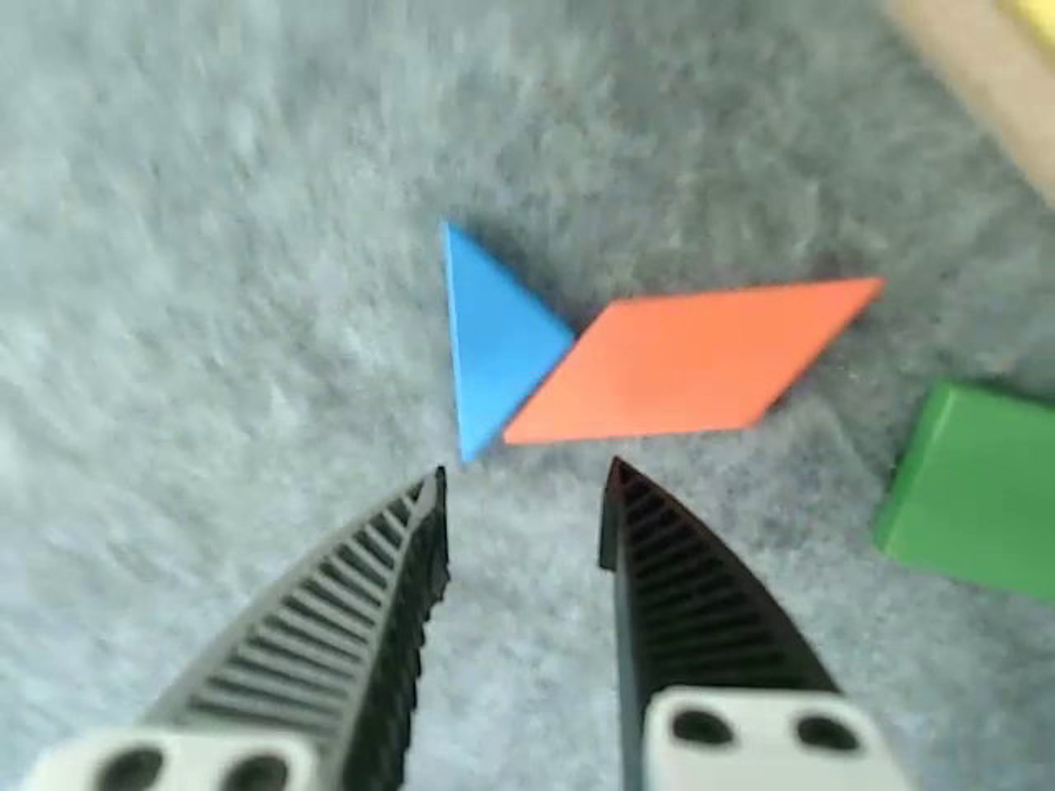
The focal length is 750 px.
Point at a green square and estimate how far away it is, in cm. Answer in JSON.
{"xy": [983, 496], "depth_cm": 13.8}
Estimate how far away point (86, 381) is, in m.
0.16
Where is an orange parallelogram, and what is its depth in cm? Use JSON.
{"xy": [693, 358], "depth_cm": 13.7}
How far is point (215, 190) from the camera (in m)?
0.15
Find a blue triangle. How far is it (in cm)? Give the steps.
Pixel: (493, 338)
Opposite edges: (451, 341), (572, 333)
Apparent span = sqrt((572 - 451)^2 + (341 - 333)^2) = 121 px
Physical span: about 2.3 cm
Depth = focal length * physical span / apparent span = 750 * 2.3 / 121 = 14.3 cm
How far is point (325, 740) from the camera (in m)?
0.07
